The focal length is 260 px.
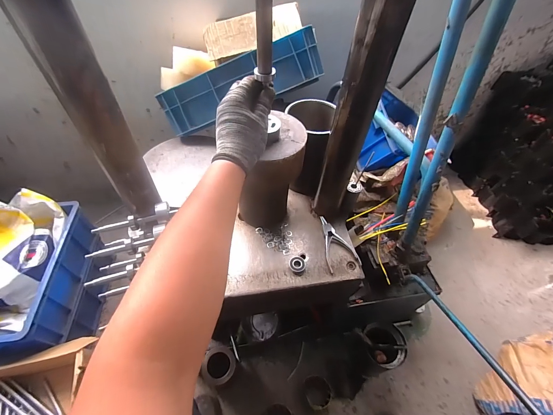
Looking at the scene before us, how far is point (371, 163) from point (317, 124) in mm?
255

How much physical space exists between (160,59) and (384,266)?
36.14 inches

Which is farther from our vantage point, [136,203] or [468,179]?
[468,179]

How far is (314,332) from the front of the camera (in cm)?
86.8

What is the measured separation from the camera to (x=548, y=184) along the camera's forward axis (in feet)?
3.567

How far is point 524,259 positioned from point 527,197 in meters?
0.259

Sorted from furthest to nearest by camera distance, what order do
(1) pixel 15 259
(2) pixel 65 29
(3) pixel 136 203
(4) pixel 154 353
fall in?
(1) pixel 15 259, (3) pixel 136 203, (2) pixel 65 29, (4) pixel 154 353

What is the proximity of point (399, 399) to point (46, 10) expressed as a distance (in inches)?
43.34

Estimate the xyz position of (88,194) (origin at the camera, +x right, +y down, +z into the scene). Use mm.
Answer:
(-851, -58, 1200)

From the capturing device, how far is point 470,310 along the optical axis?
96.2 cm

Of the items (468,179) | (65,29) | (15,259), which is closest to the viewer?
(65,29)

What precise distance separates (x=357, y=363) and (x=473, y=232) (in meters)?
0.823

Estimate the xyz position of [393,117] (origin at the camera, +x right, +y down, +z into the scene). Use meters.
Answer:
(0.450, -0.346, 1.019)

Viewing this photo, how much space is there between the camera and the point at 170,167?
0.691 m

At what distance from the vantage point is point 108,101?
0.359 metres

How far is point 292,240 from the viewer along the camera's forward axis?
23.33 inches

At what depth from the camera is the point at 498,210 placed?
119.1 centimetres

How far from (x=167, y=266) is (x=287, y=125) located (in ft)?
1.102

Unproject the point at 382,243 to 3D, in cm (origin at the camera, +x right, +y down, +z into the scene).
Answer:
(27.8, 9.4, 69.4)

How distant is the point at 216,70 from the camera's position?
667 millimetres

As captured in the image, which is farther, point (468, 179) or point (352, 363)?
point (468, 179)

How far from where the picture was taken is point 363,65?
36.9 cm
